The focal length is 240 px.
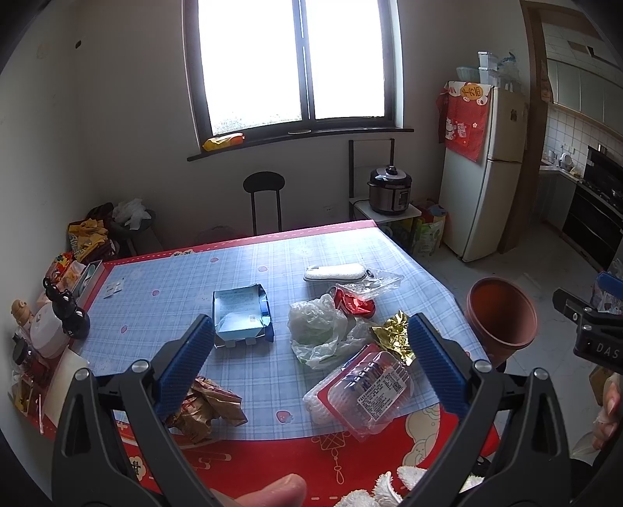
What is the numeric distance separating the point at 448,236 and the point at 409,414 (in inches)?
71.47

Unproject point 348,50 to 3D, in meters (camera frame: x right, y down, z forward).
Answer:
(0.257, -1.412, 1.245)

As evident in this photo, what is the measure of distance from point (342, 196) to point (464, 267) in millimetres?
1133

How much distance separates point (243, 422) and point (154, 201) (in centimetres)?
148.3

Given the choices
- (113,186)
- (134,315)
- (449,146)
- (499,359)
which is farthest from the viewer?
(449,146)

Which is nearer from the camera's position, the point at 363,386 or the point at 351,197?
the point at 363,386

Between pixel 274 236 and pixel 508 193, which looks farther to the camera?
pixel 508 193

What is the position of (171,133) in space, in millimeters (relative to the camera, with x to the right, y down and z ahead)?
(-839, -696, 1129)

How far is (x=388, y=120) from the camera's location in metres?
1.622

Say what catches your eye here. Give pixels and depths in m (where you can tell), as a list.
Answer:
- rice cooker (388, 189): 1.362 m
- black stool (264, 182): 1.319 m
- clear bag (373, 282)
- blue flattened box (240, 314): 0.522 m
- red wrapper (351, 302): 0.486 m
- white cloth roll (335, 272): 0.588 m

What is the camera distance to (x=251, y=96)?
1283 millimetres

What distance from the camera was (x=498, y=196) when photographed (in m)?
1.332

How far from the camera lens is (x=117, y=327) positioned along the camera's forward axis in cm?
50.4

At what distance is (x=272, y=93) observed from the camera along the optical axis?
1.311 m

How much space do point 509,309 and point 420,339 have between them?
77.4 centimetres

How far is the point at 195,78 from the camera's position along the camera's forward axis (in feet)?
3.474

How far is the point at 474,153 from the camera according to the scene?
1264mm

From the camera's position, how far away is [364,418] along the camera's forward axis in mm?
280
